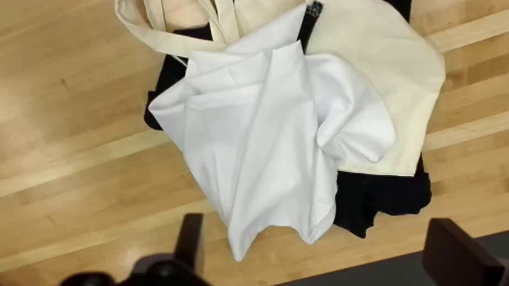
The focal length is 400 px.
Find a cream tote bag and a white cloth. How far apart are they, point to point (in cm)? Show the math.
Cream tote bag: at (364, 33), depth ≈ 42.9 cm
White cloth: at (271, 114), depth ≈ 44.5 cm
Gap across the image ≈ 12.8 cm
Depth gap = 44.5 - 42.9 = 1.6 cm
Straight-line distance = √(gap across the image² + depth gap²) = √(12.8² + 1.6²) = 12.9 cm
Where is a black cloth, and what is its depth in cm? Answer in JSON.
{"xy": [395, 195], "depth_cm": 55.2}
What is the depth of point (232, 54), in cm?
43.5
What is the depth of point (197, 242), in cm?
13.0
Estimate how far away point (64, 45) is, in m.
0.510
